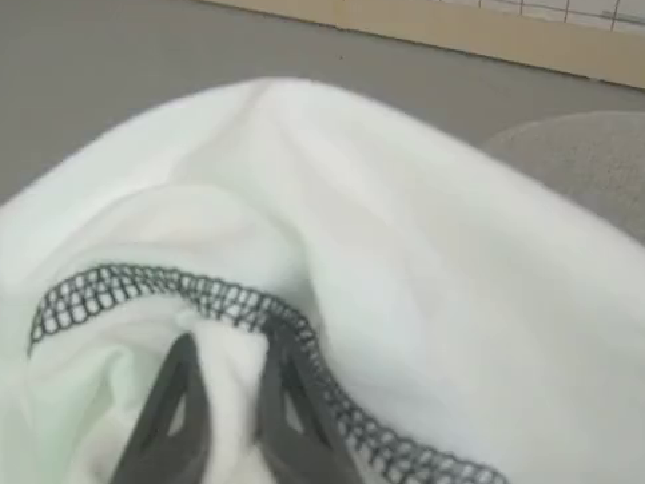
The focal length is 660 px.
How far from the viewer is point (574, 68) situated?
869mm

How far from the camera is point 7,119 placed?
3.321 ft

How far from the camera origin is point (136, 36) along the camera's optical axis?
1107mm

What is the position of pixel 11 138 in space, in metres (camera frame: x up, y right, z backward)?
(0.166, -0.484, -0.980)

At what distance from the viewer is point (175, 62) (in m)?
1.040

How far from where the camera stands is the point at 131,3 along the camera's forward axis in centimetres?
118.2

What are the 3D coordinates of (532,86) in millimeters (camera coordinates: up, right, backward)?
(188, 249, -881)

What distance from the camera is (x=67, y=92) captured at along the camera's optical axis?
1034mm

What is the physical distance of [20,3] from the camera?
1.263 metres

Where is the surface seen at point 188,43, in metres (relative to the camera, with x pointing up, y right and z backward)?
(0.318, -0.217, -1.068)

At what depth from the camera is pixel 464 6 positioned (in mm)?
887

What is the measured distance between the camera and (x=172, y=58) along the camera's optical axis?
104.6 cm
